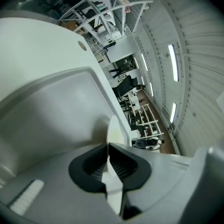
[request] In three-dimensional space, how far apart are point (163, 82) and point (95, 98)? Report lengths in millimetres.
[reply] About 3397 millimetres.
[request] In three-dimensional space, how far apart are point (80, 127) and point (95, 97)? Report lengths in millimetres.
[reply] About 71 millimetres.
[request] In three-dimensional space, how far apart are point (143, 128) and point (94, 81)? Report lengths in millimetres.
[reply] About 2953 millimetres.
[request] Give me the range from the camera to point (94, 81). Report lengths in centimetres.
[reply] About 14.2 centimetres.
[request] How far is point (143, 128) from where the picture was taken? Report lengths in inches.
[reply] About 103.7 inches.
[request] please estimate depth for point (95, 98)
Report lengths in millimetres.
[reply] About 136 millimetres.
